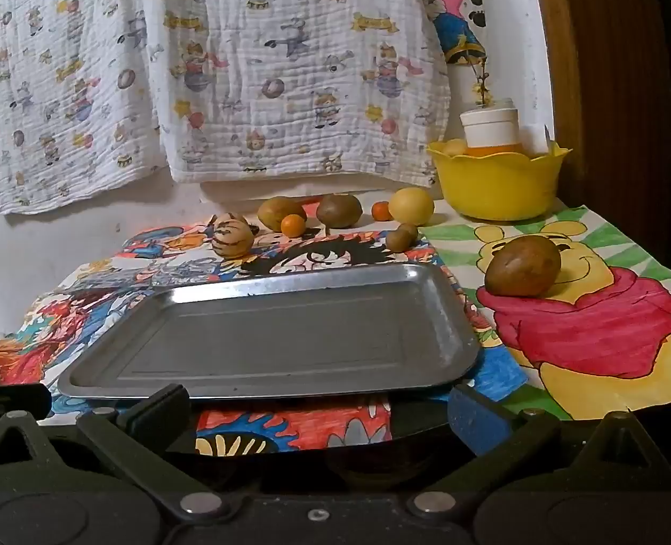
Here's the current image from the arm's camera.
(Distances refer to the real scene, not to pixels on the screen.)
the spot at pixel [457, 171] ↔ the spot at pixel [313, 336] distance - 315 mm
the spot at pixel [313, 336] camera range - 309 mm
direct distance the spot at pixel [485, 224]–the spot at pixel [13, 185] - 933 mm
